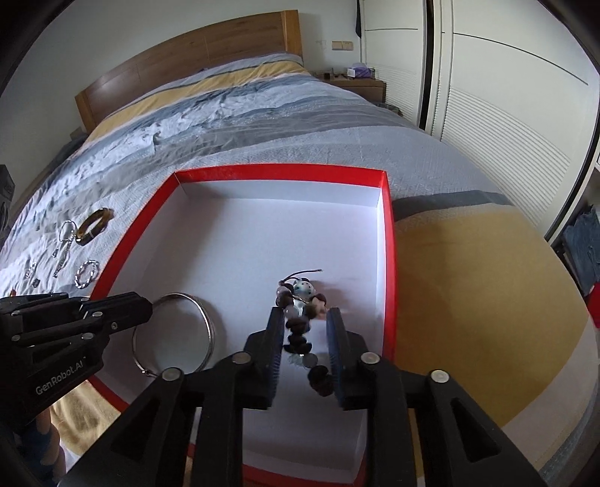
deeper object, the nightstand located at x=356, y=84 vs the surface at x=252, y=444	the nightstand located at x=356, y=84
